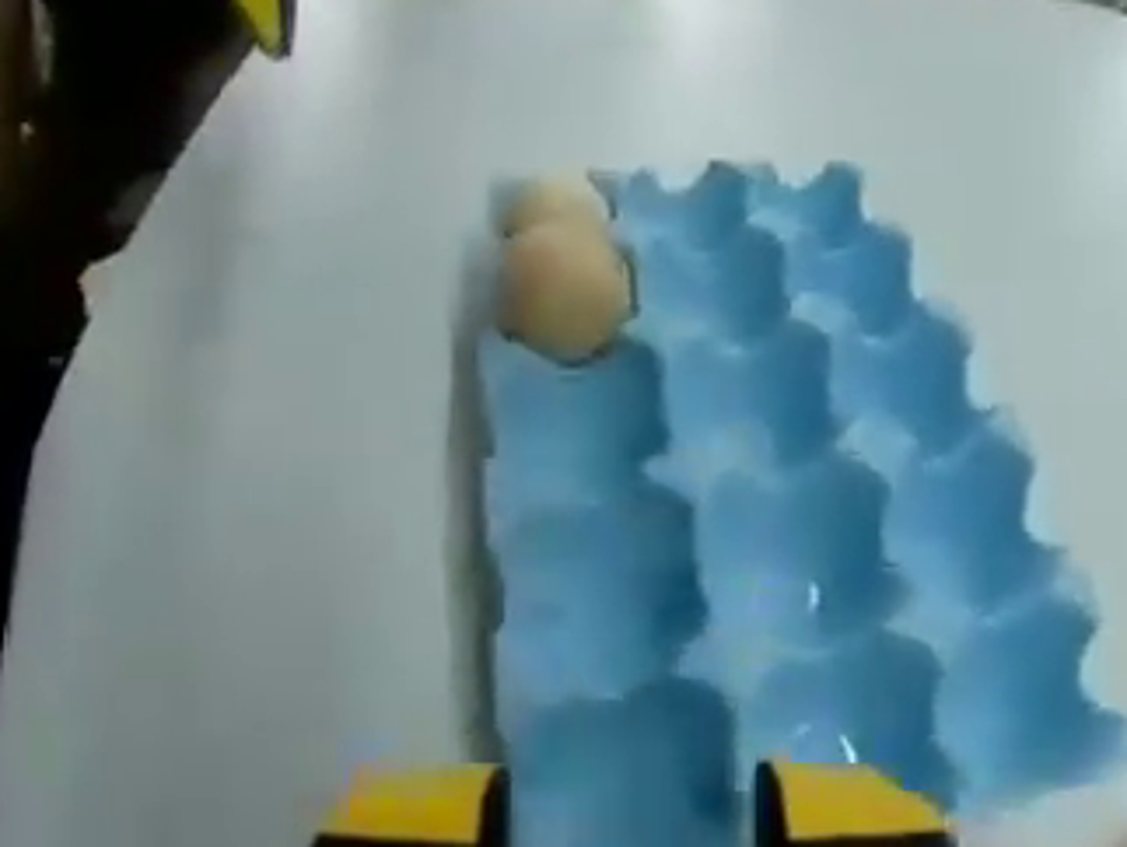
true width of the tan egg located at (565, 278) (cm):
3.7
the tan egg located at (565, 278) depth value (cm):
19.7
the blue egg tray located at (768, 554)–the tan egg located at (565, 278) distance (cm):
9.0
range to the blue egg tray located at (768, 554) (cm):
17.6
